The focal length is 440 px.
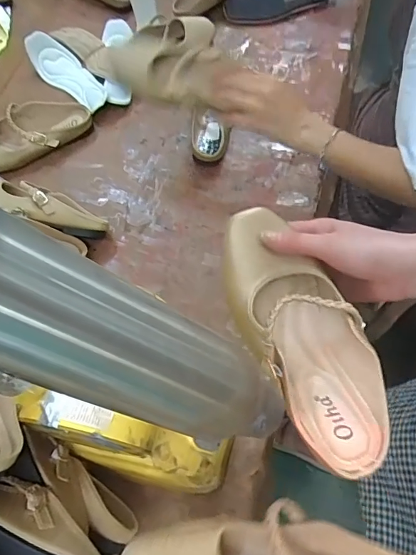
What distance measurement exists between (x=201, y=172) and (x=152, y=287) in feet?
0.72

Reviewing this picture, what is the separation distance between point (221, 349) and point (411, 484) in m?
0.41

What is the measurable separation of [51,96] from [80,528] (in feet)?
2.23

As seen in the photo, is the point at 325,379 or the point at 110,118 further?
the point at 110,118

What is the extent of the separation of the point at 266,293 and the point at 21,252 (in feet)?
0.78

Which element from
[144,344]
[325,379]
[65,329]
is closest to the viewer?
[65,329]

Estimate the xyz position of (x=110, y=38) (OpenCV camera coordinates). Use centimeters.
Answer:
(-18.8, -46.0, 84.1)

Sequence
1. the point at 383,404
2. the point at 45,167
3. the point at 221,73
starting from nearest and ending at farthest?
the point at 383,404
the point at 221,73
the point at 45,167

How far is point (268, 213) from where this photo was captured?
0.38m

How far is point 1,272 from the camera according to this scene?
15.4 centimetres

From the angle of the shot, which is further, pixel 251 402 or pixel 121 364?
pixel 251 402

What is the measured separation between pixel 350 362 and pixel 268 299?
81 millimetres

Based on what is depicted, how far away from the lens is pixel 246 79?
1.862 ft

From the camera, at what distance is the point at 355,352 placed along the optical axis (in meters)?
0.34

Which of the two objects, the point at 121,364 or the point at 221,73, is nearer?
the point at 121,364

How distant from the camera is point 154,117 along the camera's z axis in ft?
2.44

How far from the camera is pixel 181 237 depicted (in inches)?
26.08

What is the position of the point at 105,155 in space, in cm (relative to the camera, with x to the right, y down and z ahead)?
(-17.1, -20.2, 72.3)

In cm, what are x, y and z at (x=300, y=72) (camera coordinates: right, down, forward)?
(17.3, -38.1, 81.1)

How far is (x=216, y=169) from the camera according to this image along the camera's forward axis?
721 mm

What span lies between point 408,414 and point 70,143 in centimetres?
64.8

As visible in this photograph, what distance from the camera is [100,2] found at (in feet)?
2.79

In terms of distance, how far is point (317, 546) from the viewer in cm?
32.3
